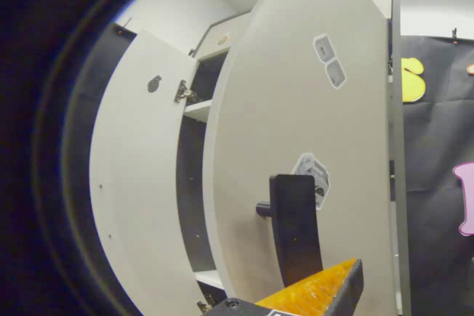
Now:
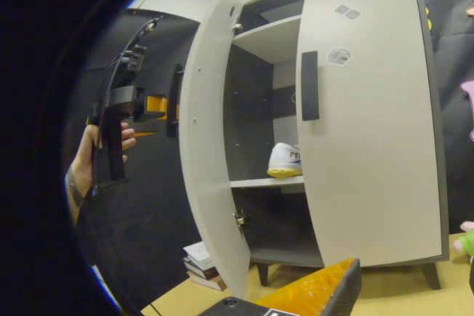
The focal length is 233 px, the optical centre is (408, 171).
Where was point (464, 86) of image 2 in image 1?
[457, 170]
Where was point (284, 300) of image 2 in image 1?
on the gripper
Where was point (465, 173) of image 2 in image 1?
[449, 267]
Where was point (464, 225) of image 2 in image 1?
out of view
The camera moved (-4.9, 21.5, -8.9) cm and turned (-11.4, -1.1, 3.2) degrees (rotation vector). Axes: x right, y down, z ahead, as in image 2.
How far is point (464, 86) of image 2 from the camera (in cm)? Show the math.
In image 1: (457, 170)
Lens distortion: too large to triangulate
Depth ≈ 88.2 cm
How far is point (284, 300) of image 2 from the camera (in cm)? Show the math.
In image 1: it moves with the camera, so can't triangulate
Depth ≈ 8.5 cm
